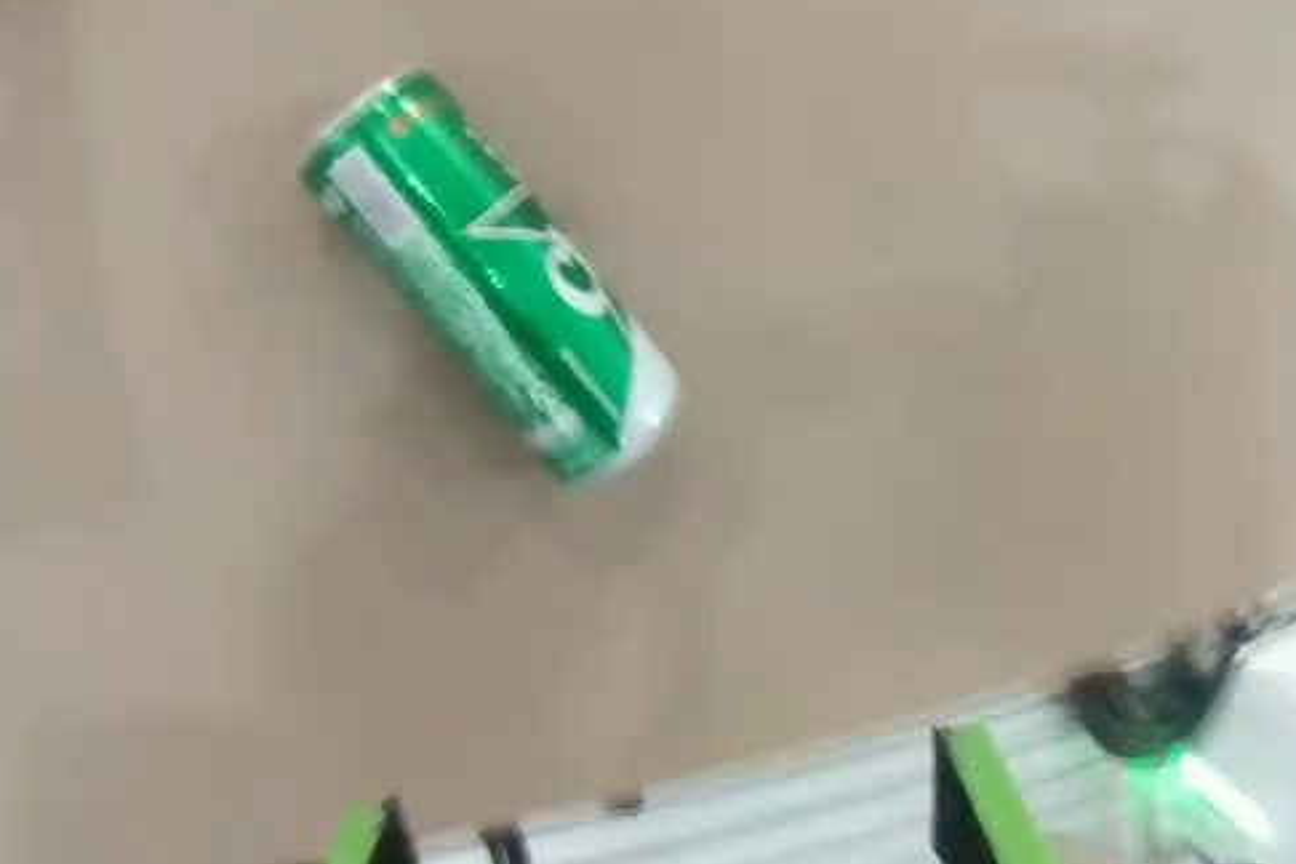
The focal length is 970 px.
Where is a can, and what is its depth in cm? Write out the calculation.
Position in the image: (486, 313)
Edge pixels: (349, 108), (649, 451)
Size in the image = sqrt((649 - 349)**2 + (451 - 108)**2) = 456 px
True size ~ 13.6 cm
Distance from the camera = focal length * true size / size in the image = 970 * 13.6 / 456 = 28.9 cm
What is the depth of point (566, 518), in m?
0.344
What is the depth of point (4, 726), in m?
0.308
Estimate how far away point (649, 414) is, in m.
0.293
